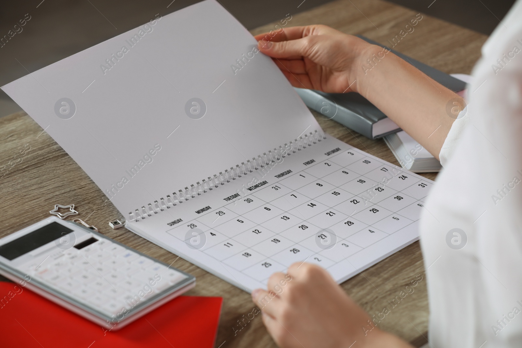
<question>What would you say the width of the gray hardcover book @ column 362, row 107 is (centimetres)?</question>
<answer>roughly 11.7 centimetres</answer>
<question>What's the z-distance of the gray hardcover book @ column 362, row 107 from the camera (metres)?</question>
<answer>roughly 0.861 metres</answer>
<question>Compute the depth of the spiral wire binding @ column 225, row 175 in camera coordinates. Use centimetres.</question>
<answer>roughly 77.4 centimetres</answer>
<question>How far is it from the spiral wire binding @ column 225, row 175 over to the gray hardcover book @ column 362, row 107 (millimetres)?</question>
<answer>roughly 188 millimetres</answer>
